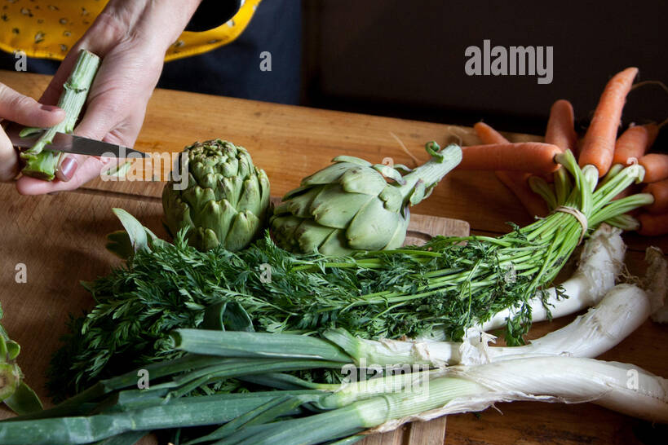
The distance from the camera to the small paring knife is 1052 millimeters.
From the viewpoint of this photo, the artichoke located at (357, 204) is 1014 millimeters away.
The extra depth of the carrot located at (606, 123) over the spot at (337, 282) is 175 millimeters.
